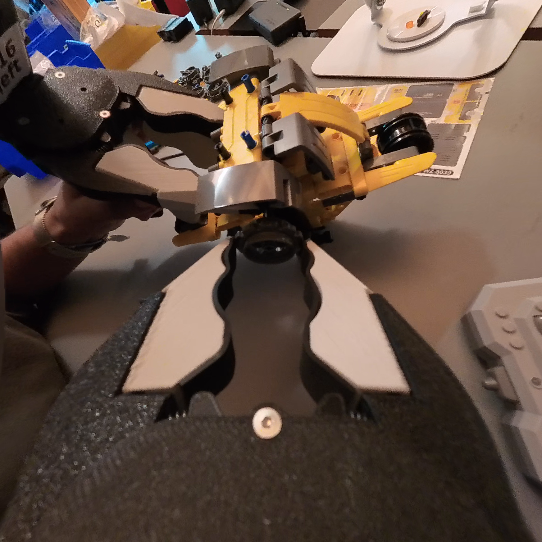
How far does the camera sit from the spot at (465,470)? 5.0 centimeters.
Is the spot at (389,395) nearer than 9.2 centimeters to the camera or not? Yes.
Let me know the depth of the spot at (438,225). 19.9 centimeters.
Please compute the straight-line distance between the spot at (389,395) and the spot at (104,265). 37.7 centimeters.
